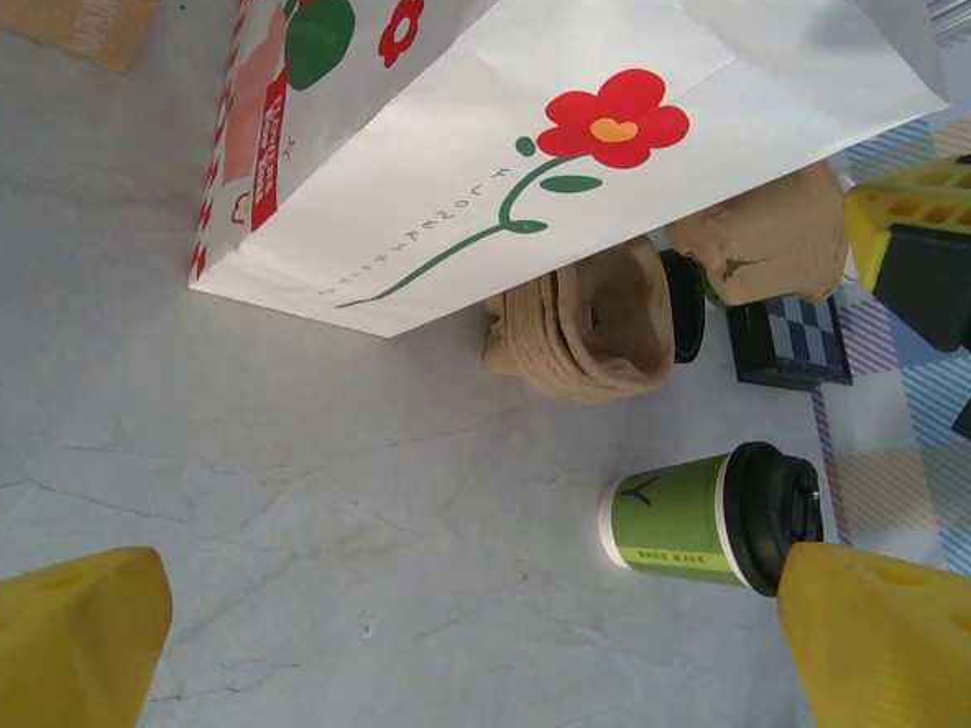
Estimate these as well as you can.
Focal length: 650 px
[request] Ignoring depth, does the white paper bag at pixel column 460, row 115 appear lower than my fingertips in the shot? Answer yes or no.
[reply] no
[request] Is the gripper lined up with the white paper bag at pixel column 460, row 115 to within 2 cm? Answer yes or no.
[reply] no
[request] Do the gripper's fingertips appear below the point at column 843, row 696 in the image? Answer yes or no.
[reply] no
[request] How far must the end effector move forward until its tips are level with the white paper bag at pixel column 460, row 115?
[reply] roughly 11.9 cm
